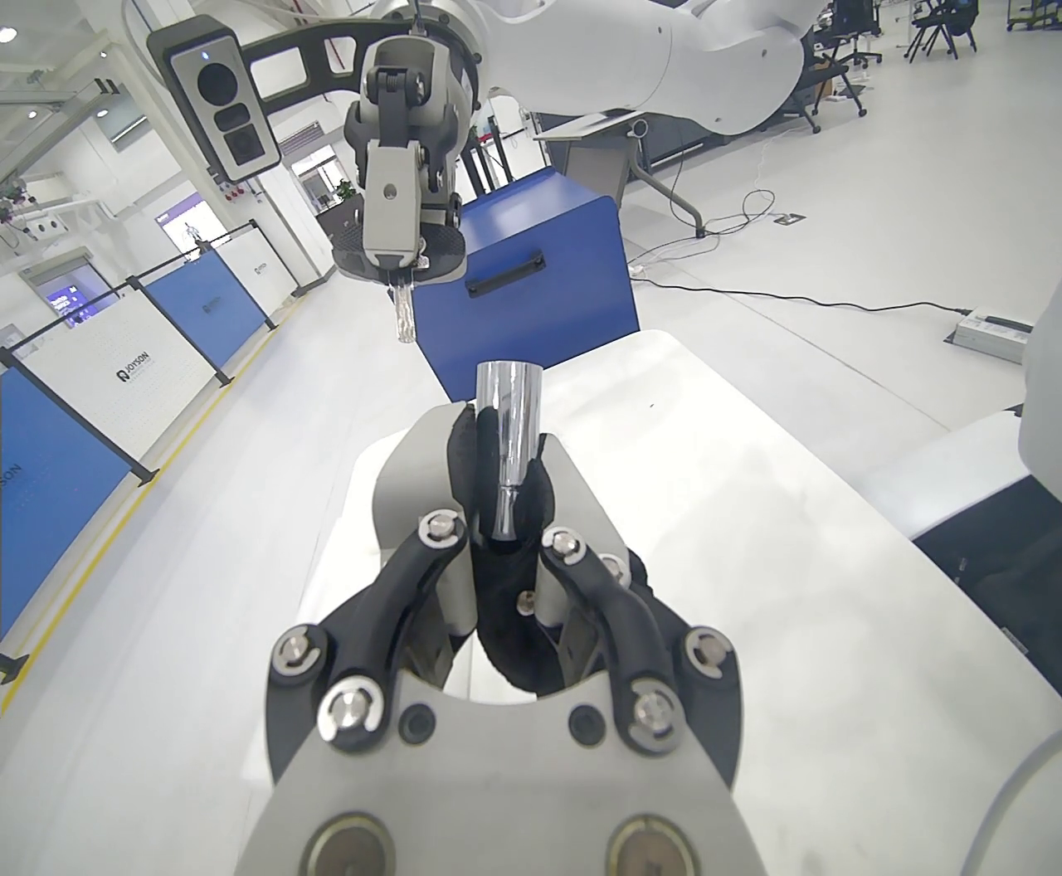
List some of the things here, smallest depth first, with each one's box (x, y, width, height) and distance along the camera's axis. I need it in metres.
1. blue cabinet: [413, 168, 226, 233]; 0.685 m
2. black office chair: [779, 32, 88, 102]; 2.716 m
3. white barrier panel: [24, 292, 190, 167]; 2.923 m
4. blue barrier panel: [147, 251, 117, 117]; 3.932 m
5. white barrier panel: [217, 229, 79, 86]; 4.868 m

